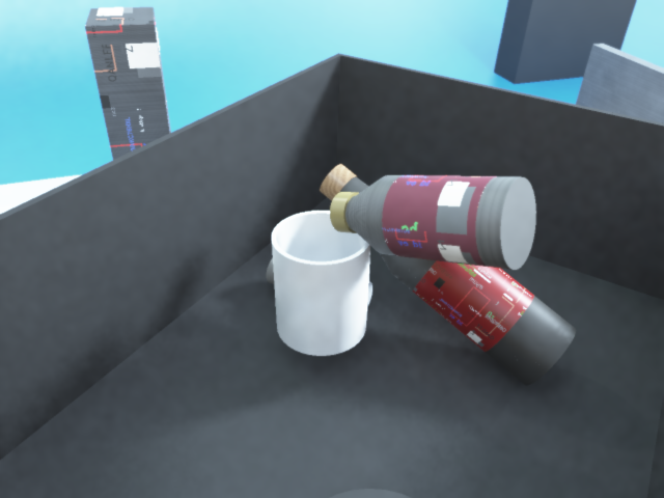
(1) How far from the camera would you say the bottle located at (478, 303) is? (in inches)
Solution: 17.1 inches
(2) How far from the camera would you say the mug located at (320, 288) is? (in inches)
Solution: 15.7 inches
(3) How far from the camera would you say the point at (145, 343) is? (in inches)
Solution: 19.1 inches
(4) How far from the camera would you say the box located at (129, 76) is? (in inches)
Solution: 23.4 inches
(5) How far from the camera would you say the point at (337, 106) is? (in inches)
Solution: 25.3 inches
